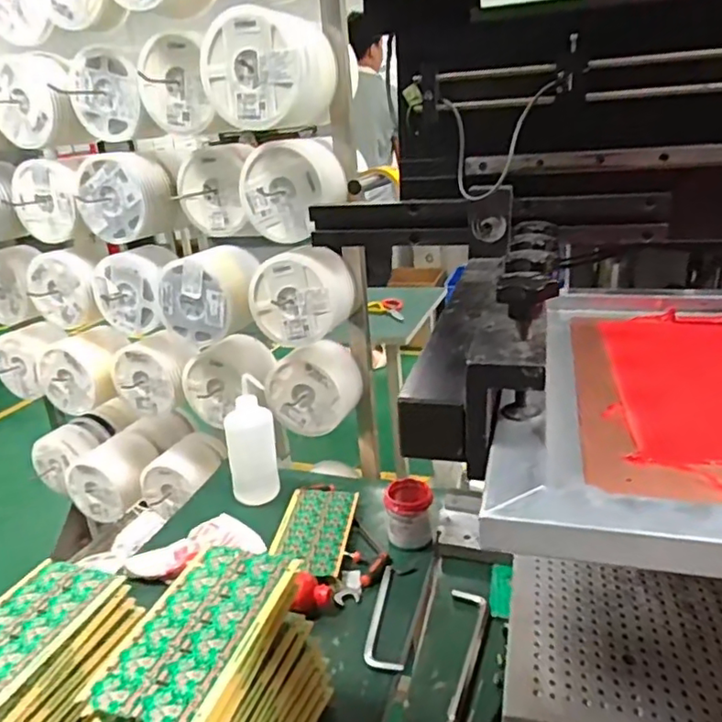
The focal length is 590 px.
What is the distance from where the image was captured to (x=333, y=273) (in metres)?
1.13

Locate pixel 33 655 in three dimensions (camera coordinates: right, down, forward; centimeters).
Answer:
(-27.1, 24.4, 49.1)

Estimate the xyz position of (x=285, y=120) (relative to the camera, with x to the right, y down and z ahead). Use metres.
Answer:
(-0.124, -0.396, 0.977)

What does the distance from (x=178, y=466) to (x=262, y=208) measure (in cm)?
68.7

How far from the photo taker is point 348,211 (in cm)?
71.9

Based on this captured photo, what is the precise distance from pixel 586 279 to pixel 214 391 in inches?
32.45

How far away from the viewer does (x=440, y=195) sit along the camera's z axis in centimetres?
68.9

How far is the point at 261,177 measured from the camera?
1080 millimetres

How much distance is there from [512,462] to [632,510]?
0.06m

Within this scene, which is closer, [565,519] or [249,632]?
[565,519]

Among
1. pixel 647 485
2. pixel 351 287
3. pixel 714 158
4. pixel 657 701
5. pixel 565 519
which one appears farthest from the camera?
pixel 351 287

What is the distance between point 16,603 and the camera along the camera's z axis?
54.7cm

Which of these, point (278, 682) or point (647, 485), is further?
point (278, 682)

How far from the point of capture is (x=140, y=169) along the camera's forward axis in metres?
1.20

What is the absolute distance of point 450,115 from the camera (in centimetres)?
65.1

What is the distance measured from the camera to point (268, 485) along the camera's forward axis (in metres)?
0.92

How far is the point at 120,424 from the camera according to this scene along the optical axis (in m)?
1.76

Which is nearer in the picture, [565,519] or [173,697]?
[565,519]

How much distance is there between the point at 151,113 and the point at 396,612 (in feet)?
3.32

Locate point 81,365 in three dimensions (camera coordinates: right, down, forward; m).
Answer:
(-0.648, 0.010, 1.373)

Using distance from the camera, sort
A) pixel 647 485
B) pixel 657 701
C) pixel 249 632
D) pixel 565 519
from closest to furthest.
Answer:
pixel 565 519 → pixel 647 485 → pixel 657 701 → pixel 249 632

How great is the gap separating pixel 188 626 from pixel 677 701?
0.35 metres

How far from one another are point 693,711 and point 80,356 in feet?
4.39
